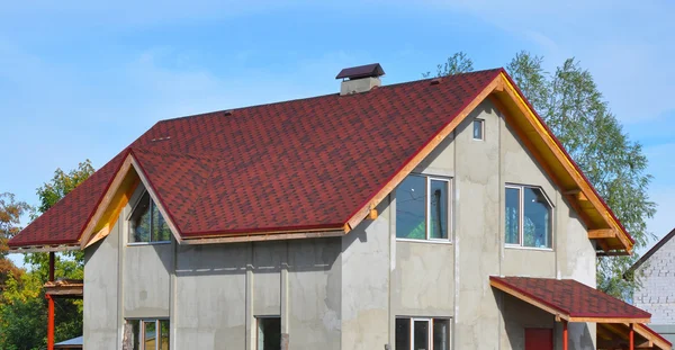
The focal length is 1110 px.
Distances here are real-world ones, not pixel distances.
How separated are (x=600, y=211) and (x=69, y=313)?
27004 mm

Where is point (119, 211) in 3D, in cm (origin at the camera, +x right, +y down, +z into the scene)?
(-538, 89, 2731)

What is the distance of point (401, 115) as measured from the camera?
25.6m

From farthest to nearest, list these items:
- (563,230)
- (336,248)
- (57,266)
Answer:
(57,266), (563,230), (336,248)

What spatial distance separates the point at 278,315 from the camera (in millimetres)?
23625

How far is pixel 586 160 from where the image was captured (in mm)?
42938

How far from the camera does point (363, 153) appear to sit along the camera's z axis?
24.4 meters

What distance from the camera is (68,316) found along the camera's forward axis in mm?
46688

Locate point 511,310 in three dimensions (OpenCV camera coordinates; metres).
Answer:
(4.00, 3.11, 25.48)

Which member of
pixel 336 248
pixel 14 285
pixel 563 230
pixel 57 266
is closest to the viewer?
pixel 336 248

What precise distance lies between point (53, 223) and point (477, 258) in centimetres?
1114

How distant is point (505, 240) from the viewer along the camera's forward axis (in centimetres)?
2592

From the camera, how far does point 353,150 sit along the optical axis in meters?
24.9

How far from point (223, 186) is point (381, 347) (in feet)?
19.8

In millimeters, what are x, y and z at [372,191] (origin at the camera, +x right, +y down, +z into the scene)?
(705, 336, 22000)

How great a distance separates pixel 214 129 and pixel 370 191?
9484mm

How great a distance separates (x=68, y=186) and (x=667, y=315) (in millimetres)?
26645

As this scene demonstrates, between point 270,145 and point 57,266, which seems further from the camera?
point 57,266

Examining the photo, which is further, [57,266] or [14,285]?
[14,285]

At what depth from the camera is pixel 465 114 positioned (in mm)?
24062

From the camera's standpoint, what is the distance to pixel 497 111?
25938mm

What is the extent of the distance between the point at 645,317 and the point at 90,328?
13427 millimetres

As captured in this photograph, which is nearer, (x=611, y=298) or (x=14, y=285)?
(x=611, y=298)
